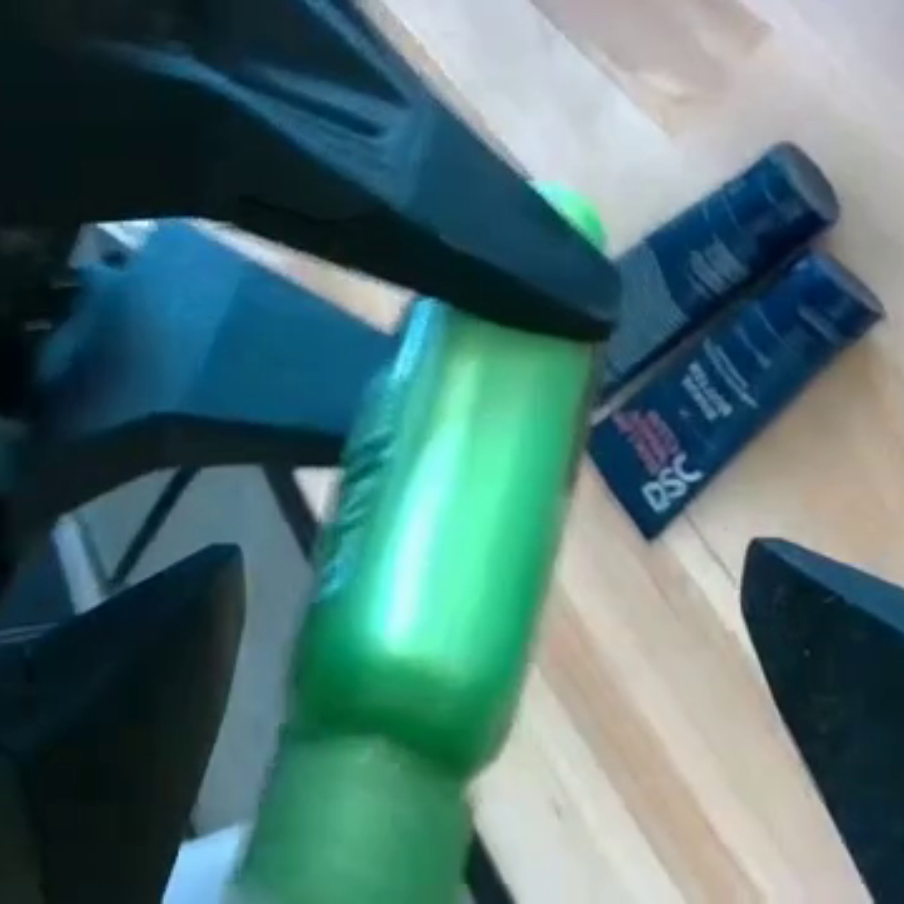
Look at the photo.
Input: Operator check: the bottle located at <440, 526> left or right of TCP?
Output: left
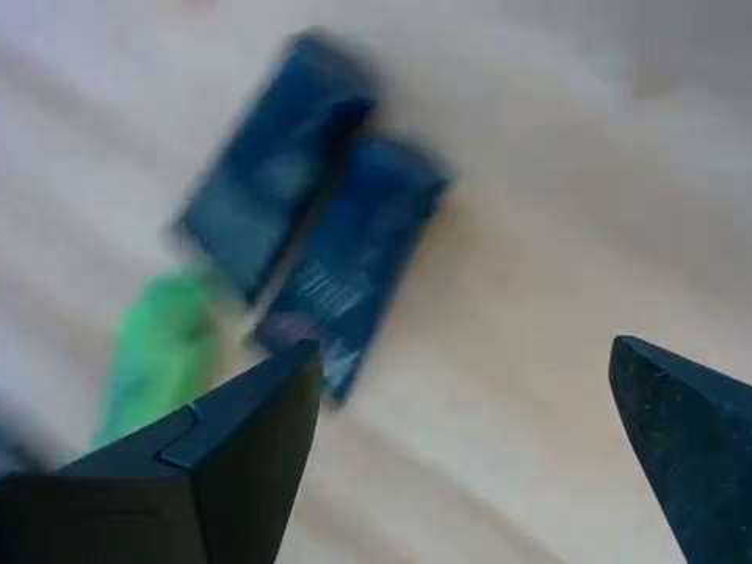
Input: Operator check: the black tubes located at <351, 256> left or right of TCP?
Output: left
